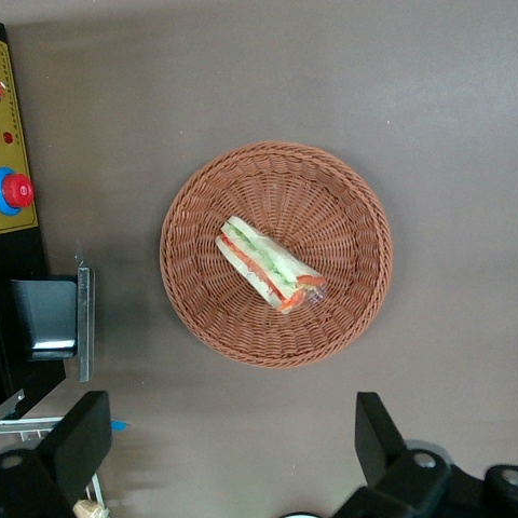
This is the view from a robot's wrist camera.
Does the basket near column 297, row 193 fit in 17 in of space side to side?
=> Yes.
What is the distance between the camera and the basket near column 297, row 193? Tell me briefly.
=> The distance between the lens and the basket near column 297, row 193 is 21.4 in.
